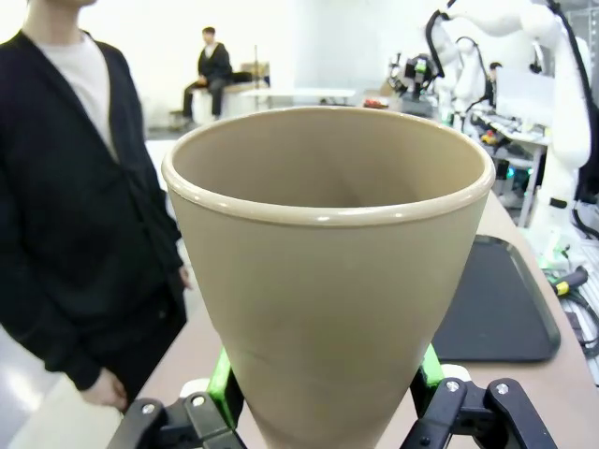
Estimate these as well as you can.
| excess range of the point at column 67, row 174 relative to the point at column 394, row 126 | 13.0 inches |
| extra depth of the point at column 518, row 195 over the point at column 342, row 342 | 95.1 inches |
| the point at column 342, row 342 to the point at column 67, row 174 dist | 20.7 inches |
| d(the point at column 518, row 195, the point at column 77, row 334) | 119.5 inches |
| farthest of the point at column 77, row 334 and the point at column 421, row 279 | The point at column 77, row 334 |
| estimated depth of the point at column 99, row 71 | 19.4 inches |
